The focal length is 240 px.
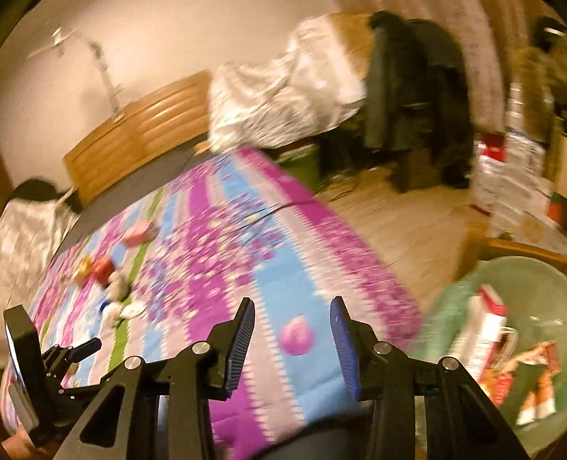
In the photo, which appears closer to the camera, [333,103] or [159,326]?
[159,326]

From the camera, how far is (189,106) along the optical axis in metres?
1.608

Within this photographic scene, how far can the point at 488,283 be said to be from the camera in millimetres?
212

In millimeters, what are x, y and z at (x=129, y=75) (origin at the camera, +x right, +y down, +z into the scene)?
(-1279, -1298, 1306)

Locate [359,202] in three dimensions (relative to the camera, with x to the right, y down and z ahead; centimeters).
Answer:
(43.8, -16.5, 131.8)

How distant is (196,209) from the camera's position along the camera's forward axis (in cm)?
60.2

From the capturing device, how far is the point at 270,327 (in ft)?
0.846

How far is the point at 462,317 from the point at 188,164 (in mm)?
1245

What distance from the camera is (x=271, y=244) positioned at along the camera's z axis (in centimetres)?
37.9

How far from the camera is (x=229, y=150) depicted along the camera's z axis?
105.3 cm

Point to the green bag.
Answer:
(560, 289)

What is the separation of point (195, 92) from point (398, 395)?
2064mm

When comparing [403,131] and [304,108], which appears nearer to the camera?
[403,131]

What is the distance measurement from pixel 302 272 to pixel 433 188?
133.6cm

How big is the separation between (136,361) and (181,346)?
0.821ft

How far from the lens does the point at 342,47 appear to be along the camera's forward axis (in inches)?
43.67

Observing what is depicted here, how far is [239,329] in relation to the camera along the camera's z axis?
0.285 ft

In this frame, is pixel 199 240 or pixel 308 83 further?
pixel 308 83
